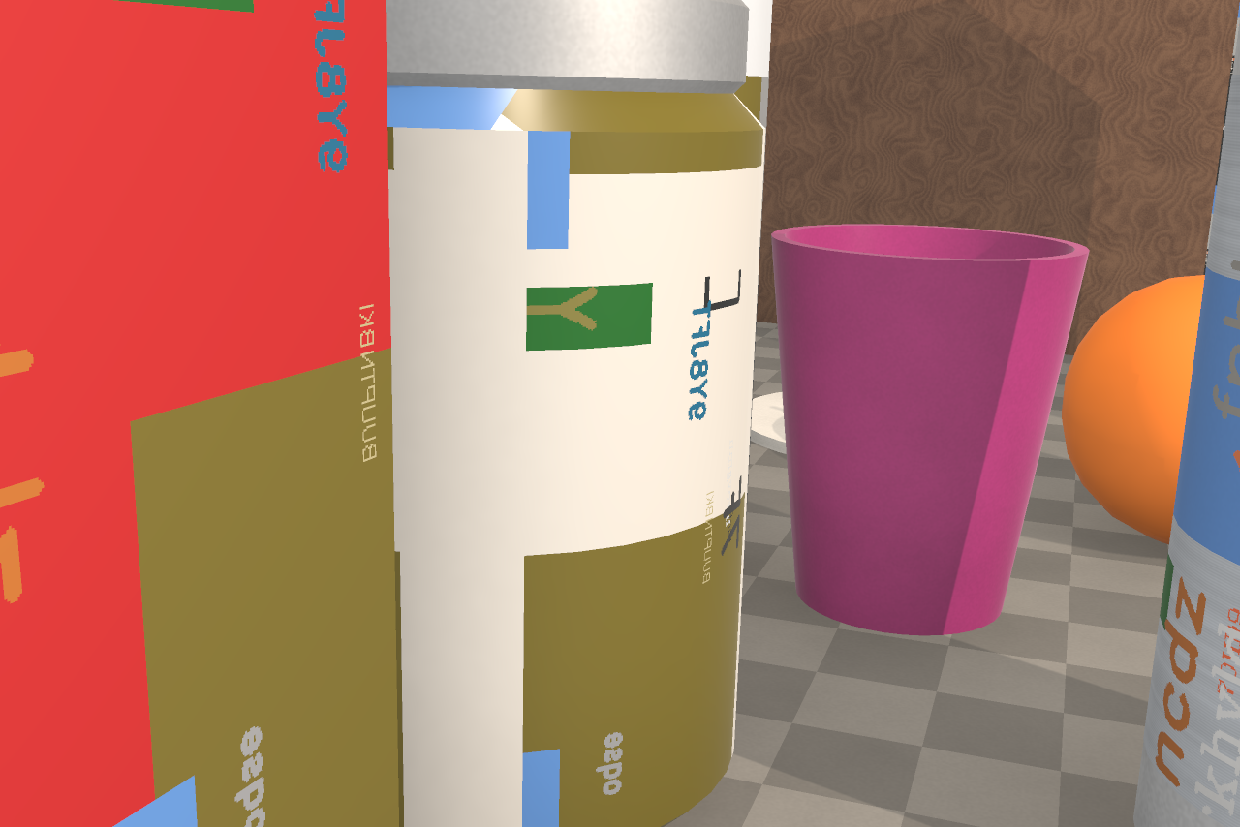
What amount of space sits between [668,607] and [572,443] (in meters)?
0.033

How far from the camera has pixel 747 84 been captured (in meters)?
0.298

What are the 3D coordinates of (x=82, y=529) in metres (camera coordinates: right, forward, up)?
(-0.045, 0.110, -0.010)

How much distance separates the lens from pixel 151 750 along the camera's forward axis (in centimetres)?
12.1

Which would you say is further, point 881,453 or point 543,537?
point 881,453

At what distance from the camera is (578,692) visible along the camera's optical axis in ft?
0.638

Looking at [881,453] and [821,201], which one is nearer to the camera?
[881,453]

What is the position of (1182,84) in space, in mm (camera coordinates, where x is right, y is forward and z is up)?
(248, 584, 145)

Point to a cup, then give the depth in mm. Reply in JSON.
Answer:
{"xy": [915, 413], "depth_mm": 282}

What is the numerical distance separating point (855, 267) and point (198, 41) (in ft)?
0.600

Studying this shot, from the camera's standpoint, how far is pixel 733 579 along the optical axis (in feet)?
0.711

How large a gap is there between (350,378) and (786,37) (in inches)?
22.08

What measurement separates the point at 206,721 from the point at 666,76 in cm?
10.5

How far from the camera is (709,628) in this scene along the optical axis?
210mm

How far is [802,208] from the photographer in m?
0.674

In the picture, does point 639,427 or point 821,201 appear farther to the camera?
point 821,201

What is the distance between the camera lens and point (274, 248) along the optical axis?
12.8 cm

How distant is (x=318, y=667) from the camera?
0.143 meters
